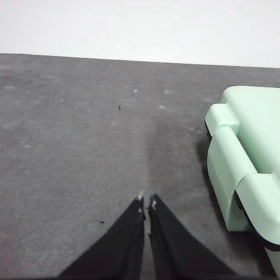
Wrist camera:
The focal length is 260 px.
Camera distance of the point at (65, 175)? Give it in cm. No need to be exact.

~30 cm.

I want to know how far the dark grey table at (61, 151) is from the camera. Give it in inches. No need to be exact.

~13 in.

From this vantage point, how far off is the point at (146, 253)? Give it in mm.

~230 mm.

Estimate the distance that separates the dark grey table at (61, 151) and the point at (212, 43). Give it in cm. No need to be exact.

~50 cm.

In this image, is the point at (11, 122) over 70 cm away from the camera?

No.

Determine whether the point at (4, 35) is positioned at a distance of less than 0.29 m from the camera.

No.

